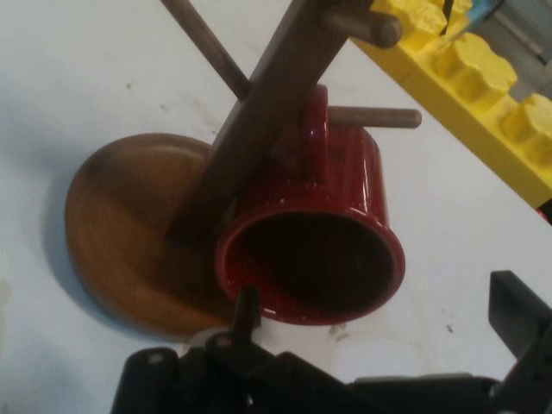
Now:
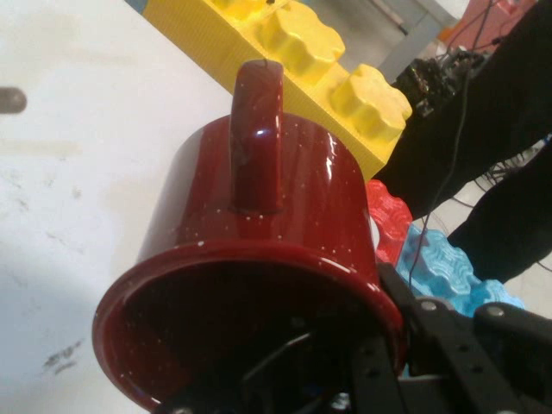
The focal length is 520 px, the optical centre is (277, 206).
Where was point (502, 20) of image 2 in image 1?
out of view
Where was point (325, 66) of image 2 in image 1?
[499, 95]
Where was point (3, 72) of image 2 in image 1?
hidden
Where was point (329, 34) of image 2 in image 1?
[502, 64]
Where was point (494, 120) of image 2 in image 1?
out of view
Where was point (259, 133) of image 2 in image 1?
moved
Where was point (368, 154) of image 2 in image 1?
[539, 182]
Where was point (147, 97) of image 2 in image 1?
hidden
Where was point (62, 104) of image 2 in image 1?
hidden
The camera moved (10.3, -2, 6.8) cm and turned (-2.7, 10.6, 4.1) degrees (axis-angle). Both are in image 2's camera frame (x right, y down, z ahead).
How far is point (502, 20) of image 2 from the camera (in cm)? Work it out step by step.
In image 1: out of view, so can't triangulate
Depth ~ 247.9 cm
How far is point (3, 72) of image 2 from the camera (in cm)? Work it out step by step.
In image 1: hidden, so can't triangulate
Depth ~ 39.3 cm
